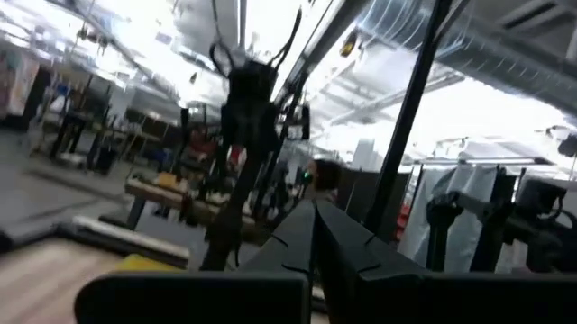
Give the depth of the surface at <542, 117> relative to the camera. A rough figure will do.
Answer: Approx. 3.5 m
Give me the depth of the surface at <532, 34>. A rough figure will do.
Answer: Approx. 2.8 m
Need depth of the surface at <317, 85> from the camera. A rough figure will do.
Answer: Approx. 4.6 m
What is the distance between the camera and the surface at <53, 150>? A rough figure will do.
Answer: Approx. 4.8 m
